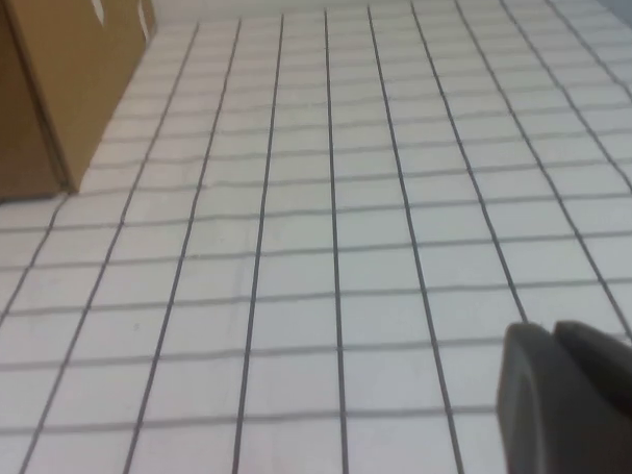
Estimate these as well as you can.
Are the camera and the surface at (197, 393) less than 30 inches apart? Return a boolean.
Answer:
True
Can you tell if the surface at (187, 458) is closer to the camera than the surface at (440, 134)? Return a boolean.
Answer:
True
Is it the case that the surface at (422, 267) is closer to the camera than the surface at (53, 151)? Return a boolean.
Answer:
True
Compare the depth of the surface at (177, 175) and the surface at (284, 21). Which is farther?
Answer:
The surface at (284, 21).
